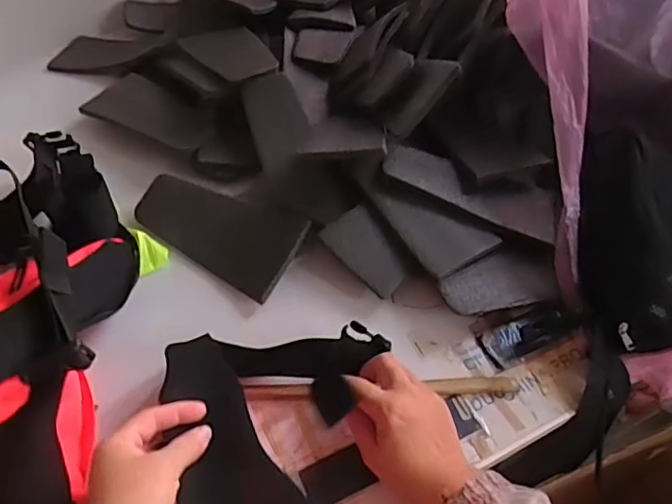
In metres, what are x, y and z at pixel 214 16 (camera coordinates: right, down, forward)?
(-0.194, -0.376, 0.904)

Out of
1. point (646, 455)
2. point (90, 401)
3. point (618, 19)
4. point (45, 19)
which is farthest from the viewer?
point (646, 455)

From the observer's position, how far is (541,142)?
726 millimetres

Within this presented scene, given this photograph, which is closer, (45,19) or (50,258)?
(50,258)

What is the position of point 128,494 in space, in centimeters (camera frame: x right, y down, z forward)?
(-13.6, 15.9, 37.2)

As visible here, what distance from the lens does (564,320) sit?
563 mm

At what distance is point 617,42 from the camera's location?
25.52 inches

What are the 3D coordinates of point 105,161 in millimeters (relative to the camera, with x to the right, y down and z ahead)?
(-302, -118, 744)

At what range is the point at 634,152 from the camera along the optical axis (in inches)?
23.41

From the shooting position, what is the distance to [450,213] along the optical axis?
0.622m

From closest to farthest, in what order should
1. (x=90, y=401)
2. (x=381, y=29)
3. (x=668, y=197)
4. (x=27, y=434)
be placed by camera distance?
(x=27, y=434) < (x=90, y=401) < (x=668, y=197) < (x=381, y=29)

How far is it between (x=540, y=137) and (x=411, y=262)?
11.03 inches

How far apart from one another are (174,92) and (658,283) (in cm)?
63.1

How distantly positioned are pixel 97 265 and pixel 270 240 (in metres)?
0.180

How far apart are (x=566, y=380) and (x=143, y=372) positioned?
0.414 m

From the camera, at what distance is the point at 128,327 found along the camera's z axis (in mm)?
578

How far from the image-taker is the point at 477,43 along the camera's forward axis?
2.234 ft

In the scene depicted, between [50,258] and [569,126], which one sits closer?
[50,258]

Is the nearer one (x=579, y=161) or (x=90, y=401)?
(x=90, y=401)

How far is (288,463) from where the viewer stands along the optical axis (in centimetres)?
49.8

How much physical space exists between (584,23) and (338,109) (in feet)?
1.008

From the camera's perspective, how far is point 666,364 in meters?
0.538

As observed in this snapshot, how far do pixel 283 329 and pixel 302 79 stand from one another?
1.235ft
